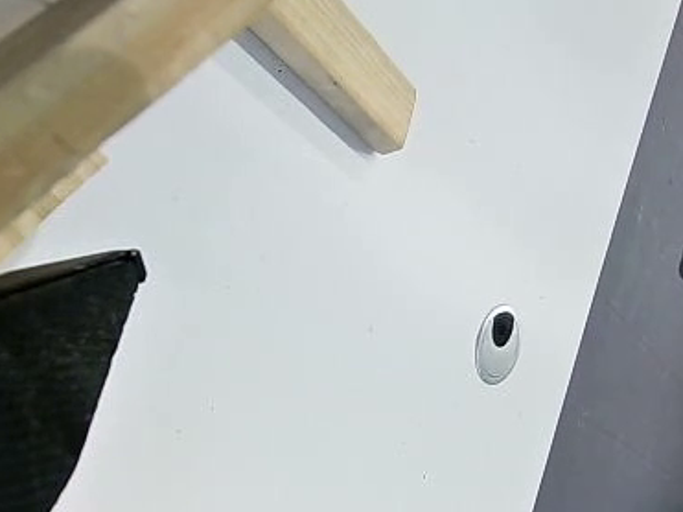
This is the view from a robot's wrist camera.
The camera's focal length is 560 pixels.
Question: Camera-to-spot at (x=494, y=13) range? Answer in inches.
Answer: 13.9 inches

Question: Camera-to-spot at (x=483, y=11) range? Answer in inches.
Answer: 13.6 inches

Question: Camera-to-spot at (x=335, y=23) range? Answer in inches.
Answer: 9.5 inches

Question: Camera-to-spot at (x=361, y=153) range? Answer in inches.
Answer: 11.3 inches

